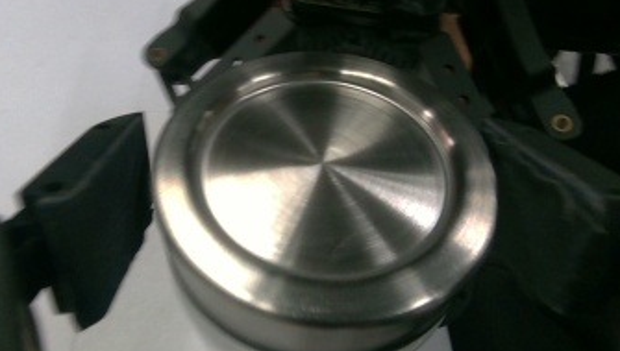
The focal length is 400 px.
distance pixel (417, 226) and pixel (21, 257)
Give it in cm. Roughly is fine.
7 cm

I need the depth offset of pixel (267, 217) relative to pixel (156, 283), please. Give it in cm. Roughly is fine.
-15 cm

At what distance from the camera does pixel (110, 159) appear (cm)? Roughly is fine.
8 cm

